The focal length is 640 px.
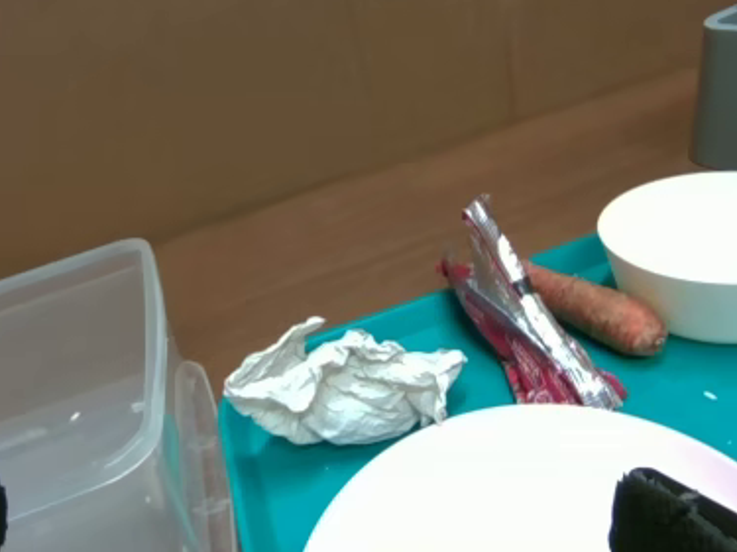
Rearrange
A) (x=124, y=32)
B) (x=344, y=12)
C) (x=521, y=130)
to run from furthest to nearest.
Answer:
(x=521, y=130) → (x=344, y=12) → (x=124, y=32)

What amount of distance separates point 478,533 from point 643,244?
20.0 centimetres

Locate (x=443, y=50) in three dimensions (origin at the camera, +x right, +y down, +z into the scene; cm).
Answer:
(6.9, -21.3, 60.8)

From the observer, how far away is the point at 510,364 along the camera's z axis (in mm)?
341

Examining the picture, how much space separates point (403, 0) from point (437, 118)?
11.7 cm

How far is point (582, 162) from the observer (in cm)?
55.9

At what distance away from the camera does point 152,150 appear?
57.2 cm

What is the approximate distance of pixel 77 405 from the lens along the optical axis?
15.17 inches

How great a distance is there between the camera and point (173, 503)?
0.234 metres

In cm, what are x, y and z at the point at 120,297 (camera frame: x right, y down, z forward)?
(-14.4, 1.3, 36.1)

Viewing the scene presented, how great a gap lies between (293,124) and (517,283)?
0.339 meters

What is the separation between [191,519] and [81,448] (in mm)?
124

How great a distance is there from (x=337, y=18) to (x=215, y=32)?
10.9 cm

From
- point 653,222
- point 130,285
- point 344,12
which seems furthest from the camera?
point 344,12

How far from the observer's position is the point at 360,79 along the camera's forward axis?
23.52 inches

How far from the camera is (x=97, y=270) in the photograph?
1.141ft

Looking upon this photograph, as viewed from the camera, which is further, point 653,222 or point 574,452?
point 653,222

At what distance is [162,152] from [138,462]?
0.423m

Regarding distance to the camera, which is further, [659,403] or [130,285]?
[130,285]

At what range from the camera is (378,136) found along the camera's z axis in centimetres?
62.9

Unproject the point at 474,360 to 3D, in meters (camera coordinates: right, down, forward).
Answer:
(0.058, 0.047, 0.365)

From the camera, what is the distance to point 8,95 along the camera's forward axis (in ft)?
1.694

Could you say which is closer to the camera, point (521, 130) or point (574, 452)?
point (574, 452)
